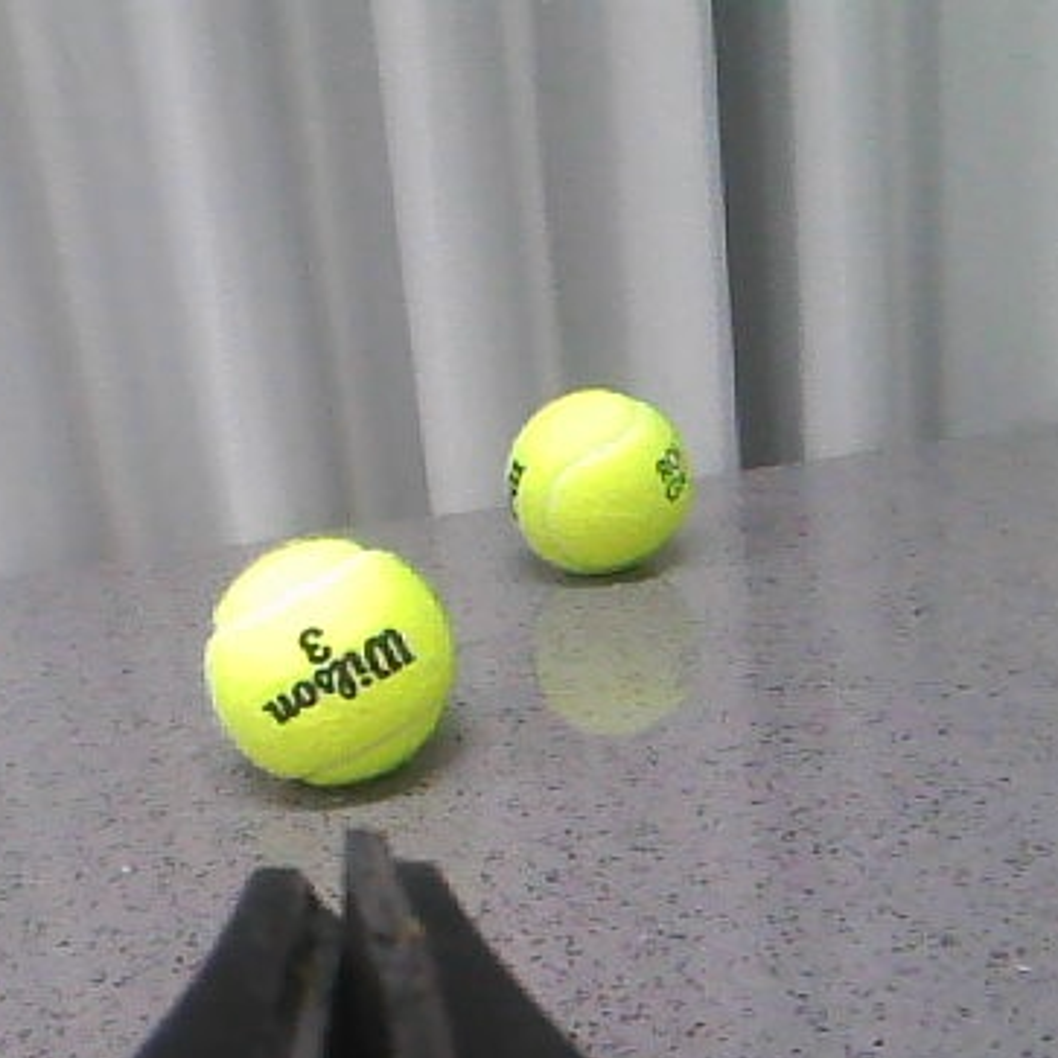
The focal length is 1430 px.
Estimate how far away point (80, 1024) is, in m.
0.30
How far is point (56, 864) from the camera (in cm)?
37.9
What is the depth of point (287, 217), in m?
0.64
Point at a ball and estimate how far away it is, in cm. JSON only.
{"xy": [327, 657], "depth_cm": 36.5}
